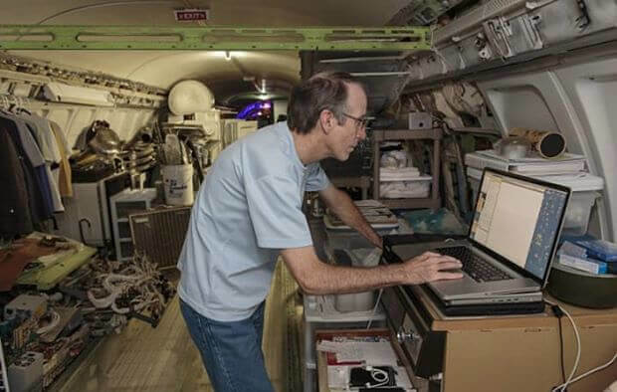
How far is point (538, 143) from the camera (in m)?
1.486
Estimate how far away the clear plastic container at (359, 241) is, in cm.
233.2
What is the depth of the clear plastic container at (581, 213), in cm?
146.3
